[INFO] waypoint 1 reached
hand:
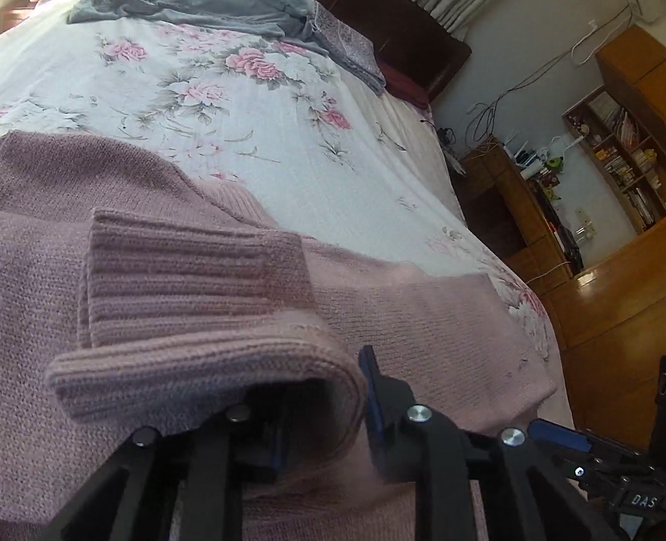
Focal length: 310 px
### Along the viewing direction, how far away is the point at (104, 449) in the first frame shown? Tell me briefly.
Somewhere near 2.5 inches.

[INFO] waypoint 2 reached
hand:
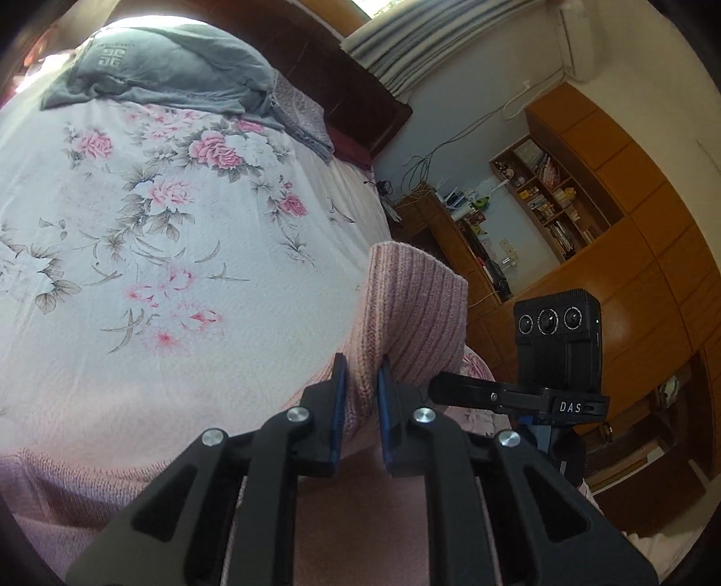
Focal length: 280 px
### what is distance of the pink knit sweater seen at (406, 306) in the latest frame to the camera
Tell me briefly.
It's roughly 4.9 inches from the lens.

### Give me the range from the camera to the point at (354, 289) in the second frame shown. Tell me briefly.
Roughly 24.1 inches from the viewpoint.

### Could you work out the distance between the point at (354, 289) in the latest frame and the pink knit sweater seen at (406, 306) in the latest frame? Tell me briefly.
Somewhere around 19.2 inches.

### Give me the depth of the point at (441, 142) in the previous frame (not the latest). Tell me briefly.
72.7 inches or so.

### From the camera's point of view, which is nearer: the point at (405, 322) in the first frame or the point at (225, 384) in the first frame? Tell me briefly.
The point at (225, 384) in the first frame sits closer.

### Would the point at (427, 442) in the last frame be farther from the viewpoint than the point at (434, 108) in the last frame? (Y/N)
N.

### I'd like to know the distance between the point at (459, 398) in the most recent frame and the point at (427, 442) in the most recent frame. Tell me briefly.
About 3.2 inches apart.

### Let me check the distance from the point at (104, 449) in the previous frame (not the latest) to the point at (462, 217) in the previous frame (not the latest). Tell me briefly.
Around 44.8 inches.

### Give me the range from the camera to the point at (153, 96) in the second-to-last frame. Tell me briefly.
Somewhere near 16.7 inches.

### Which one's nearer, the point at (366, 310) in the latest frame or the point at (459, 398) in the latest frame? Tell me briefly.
Going with the point at (366, 310) in the latest frame.

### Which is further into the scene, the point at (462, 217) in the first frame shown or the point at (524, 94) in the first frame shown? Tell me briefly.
The point at (524, 94) in the first frame shown is further.

